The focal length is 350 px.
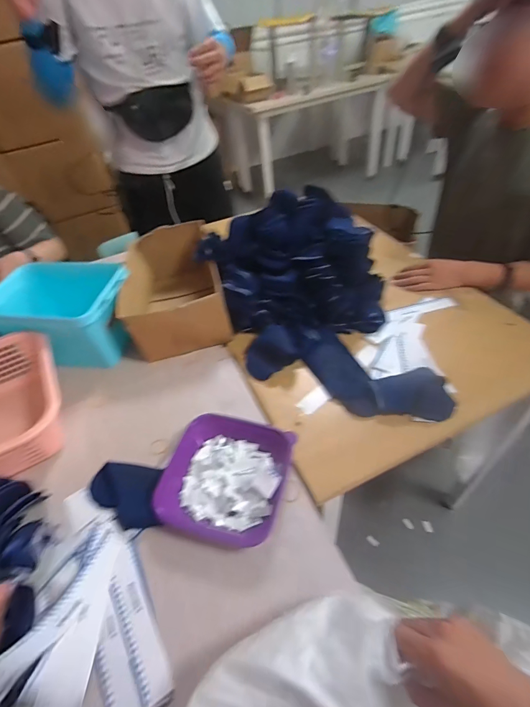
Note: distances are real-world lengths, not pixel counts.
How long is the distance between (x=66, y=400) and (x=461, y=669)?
71.2 cm

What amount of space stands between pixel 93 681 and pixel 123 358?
565 mm

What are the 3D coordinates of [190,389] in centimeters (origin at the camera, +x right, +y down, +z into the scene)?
(-14.9, 7.2, 70.4)

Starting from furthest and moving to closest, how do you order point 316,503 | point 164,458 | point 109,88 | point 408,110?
point 109,88 > point 408,110 > point 164,458 > point 316,503

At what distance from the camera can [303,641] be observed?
14.38 inches

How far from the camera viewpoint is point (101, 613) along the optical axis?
1.463ft

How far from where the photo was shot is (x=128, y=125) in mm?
1260

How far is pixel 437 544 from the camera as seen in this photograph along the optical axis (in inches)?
47.82

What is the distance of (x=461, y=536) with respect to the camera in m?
1.15

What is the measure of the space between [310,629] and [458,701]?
14.1cm

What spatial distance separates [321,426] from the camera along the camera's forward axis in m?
0.63

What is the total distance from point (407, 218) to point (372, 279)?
1.14 meters

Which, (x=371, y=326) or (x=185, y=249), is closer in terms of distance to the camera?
(x=371, y=326)

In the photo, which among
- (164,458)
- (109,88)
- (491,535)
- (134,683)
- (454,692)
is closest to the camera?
(454,692)

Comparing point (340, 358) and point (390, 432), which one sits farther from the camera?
point (340, 358)

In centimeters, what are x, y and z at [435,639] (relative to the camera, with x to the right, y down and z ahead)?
(16.4, 27.5, 33.8)

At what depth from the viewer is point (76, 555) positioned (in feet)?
1.65

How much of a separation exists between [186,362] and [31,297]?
1.282 ft

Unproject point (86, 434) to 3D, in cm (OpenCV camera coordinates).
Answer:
(-32.3, 14.6, 63.4)

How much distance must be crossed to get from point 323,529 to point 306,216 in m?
0.65

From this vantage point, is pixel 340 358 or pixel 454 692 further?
pixel 340 358

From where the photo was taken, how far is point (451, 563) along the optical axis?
45.49 inches

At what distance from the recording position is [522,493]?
3.272 feet
